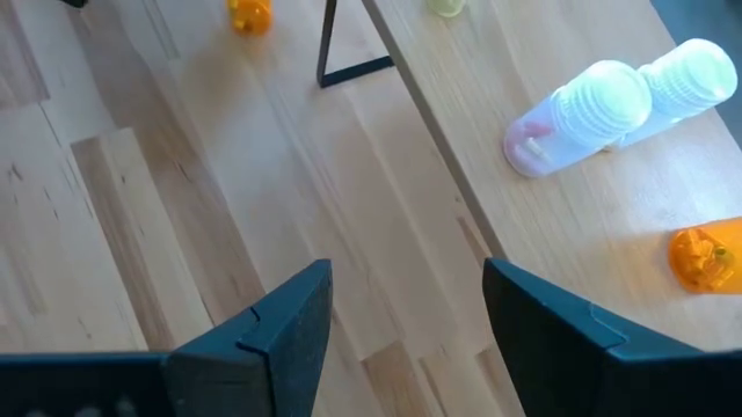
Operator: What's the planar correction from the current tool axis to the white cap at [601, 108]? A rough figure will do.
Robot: 8cm to the right / 4cm up.
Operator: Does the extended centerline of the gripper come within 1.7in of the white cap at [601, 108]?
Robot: No.
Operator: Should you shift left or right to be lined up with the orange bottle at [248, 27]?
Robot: Left.
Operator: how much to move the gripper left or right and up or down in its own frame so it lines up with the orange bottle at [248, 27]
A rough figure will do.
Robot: 13cm to the left / 9cm up.
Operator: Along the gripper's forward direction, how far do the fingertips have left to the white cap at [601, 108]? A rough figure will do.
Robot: 6cm.
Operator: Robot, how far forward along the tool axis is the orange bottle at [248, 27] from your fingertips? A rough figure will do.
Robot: 28cm.
